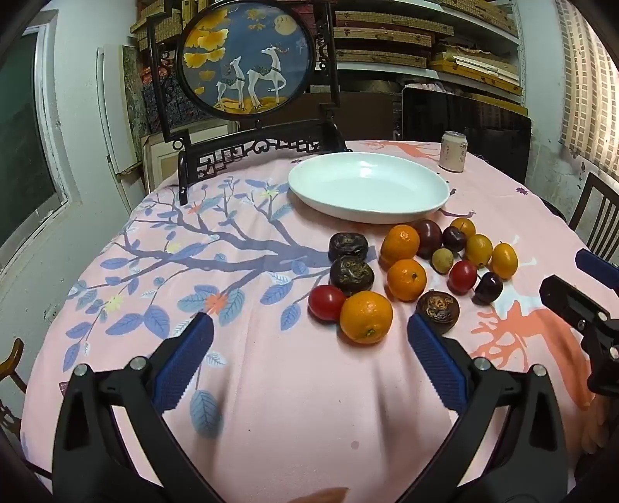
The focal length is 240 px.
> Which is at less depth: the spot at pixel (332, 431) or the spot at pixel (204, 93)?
spot at pixel (332, 431)
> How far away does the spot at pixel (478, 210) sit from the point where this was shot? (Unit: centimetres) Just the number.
32
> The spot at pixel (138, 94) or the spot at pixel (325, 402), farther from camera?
spot at pixel (138, 94)
